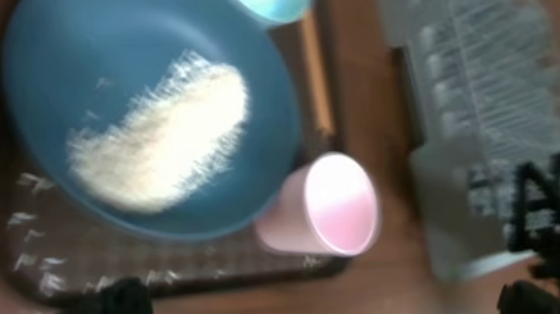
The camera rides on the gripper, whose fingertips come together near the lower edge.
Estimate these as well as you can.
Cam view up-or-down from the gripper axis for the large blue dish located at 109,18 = up
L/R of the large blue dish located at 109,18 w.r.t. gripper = left
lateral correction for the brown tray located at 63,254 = left
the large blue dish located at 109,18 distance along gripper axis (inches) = 9.7
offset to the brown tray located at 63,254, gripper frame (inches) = left 6.3, down 3.7, forward 5.0
